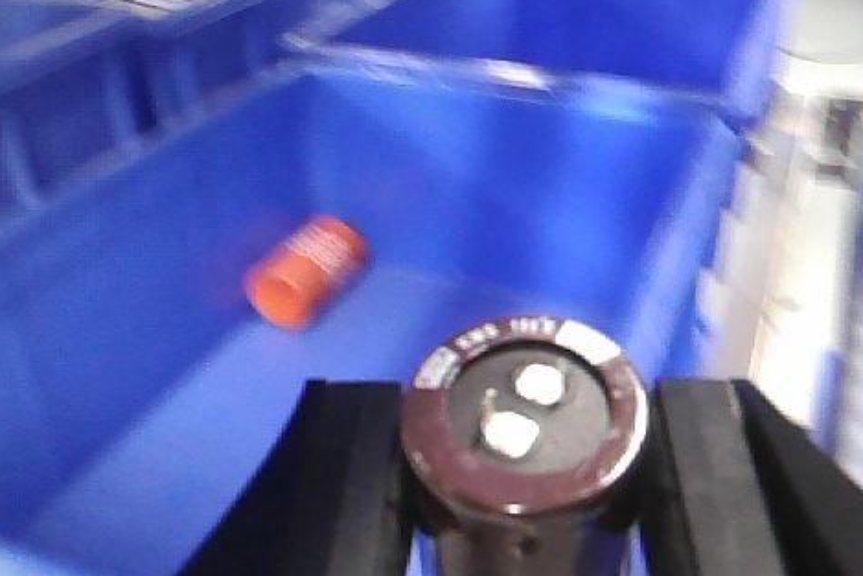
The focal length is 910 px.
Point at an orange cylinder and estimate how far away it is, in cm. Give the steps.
Location: (308, 265)
Opposite edges: (261, 316), (351, 226)
Size in the image = √((351 − 261)² + (316 − 226)²) = 127 px
Real size ≈ 9.4 cm
Distance from the camera = focal length × real size ÷ size in the image = 910 × 9.4 ÷ 127 = 67.4 cm
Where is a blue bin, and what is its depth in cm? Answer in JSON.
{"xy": [545, 181], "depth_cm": 63.1}
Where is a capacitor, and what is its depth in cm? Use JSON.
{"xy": [523, 494], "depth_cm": 9.0}
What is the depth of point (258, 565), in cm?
7.8
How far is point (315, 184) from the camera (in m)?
0.672
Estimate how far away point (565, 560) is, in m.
0.099
